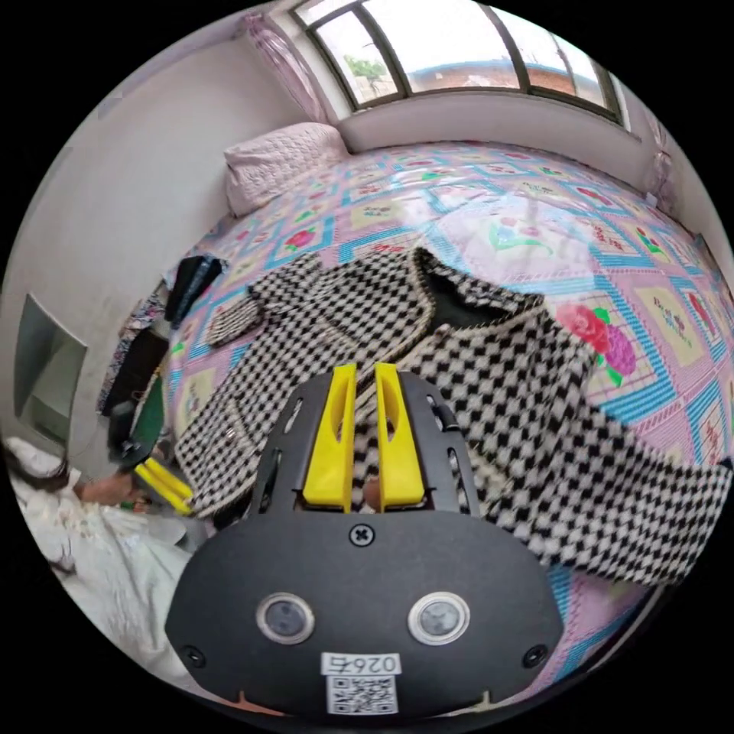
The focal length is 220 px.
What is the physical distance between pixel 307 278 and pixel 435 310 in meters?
0.212

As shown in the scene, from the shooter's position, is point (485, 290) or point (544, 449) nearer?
point (544, 449)

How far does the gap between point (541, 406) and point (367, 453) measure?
6.29 inches

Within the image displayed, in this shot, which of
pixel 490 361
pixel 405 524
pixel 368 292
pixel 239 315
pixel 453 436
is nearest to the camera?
pixel 405 524

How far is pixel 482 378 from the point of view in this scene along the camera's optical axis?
7.12 inches

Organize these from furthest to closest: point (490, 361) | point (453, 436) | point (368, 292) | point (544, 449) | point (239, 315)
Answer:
point (239, 315), point (368, 292), point (490, 361), point (544, 449), point (453, 436)

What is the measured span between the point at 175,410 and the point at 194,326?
0.294 metres

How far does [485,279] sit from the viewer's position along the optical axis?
0.248 meters

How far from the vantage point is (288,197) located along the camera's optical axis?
93.2 cm

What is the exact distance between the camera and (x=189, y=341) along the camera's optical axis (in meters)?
0.501

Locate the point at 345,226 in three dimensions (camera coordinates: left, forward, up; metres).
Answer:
(0.054, 0.452, 0.354)

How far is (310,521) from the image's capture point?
0.155 feet

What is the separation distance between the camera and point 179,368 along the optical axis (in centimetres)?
46.0

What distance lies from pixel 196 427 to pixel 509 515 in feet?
1.399

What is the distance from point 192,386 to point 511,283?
0.619 metres

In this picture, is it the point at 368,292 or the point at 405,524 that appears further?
the point at 368,292

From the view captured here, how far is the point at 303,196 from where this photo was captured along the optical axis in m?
0.811

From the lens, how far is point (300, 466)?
0.224ft

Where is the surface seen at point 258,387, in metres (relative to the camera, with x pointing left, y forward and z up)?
(0.151, 0.277, -0.019)

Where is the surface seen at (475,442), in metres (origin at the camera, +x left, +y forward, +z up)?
(-0.089, 0.162, -0.057)

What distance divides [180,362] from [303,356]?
0.489 metres

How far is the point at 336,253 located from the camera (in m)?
0.399
